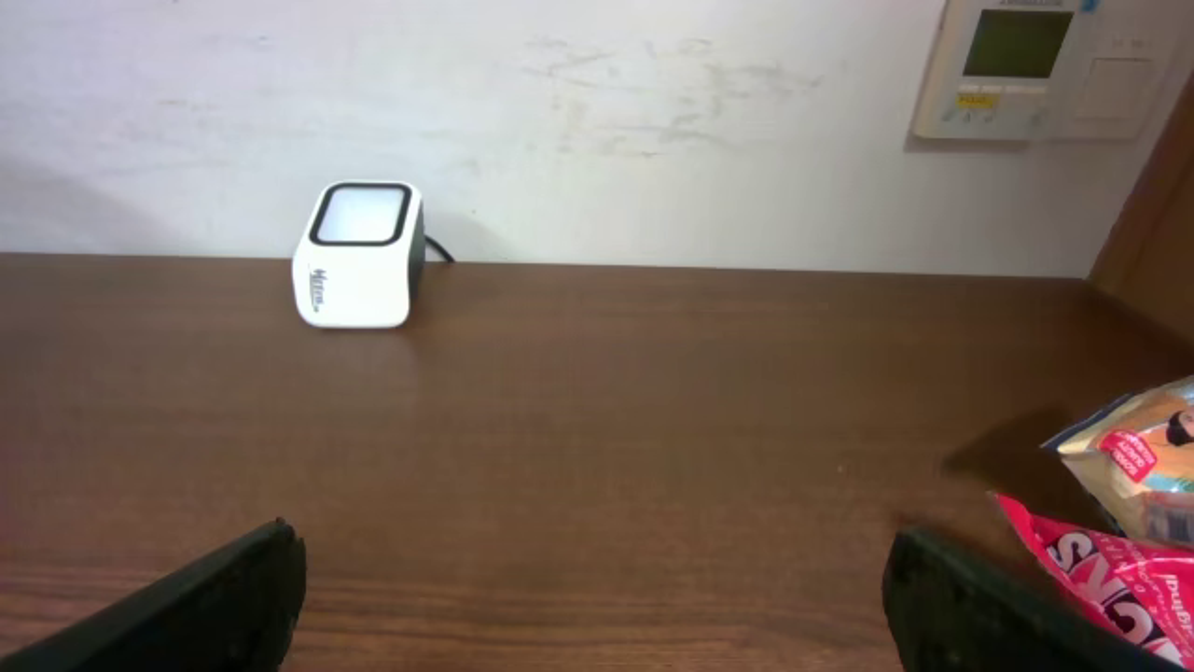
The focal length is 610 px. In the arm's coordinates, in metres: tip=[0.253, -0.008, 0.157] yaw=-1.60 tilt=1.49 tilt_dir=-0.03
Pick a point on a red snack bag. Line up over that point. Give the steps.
Red snack bag: at (1129, 579)
Where the gripper would land: below the image
Gap right in the image ≈ 0.219 m
Gap up in the image ≈ 0.098 m
Image right, in the arm's axes = (cos(yaw), sin(yaw)) = (cos(-1.60), sin(-1.60)) = (-0.029, -1.000)
Image up, in the arm's axes = (-sin(yaw), cos(yaw)) = (1.000, -0.029)
Move = gap right × image right + gap up × image up = 0.219 × (-0.029, -1.000) + 0.098 × (1.000, -0.029) = (0.092, -0.222) m
Goal = tip + move = (0.253, -0.008) + (0.092, -0.222) = (0.345, -0.230) m
Distance to move = √(0.092² + (-0.222)²) = 0.240 m
Lined up before the move (within 0.02 m)? 0.240 ≥ 0.02, so no
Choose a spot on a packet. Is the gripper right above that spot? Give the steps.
Packet: at (1125, 448)
Where the gripper would land: below the image
Gap right in the image ≈ 0.264 m
Gap up in the image ≈ 0.166 m
Image right, in the arm's axes = (cos(yaw), sin(yaw)) = (cos(-1.60), sin(-1.60)) = (-0.029, -1.000)
Image up, in the arm's axes = (-sin(yaw), cos(yaw)) = (1.000, -0.029)
Move = gap right × image right + gap up × image up = 0.264 × (-0.029, -1.000) + 0.166 × (1.000, -0.029) = (0.158, -0.269) m
Goal = tip + move = (0.253, -0.008) + (0.158, -0.269) = (0.411, -0.277) m
Distance to move = √(0.158² + (-0.269)²) = 0.312 m
Lined up (within 0.02 m)? 0.312 ≥ 0.02, so no
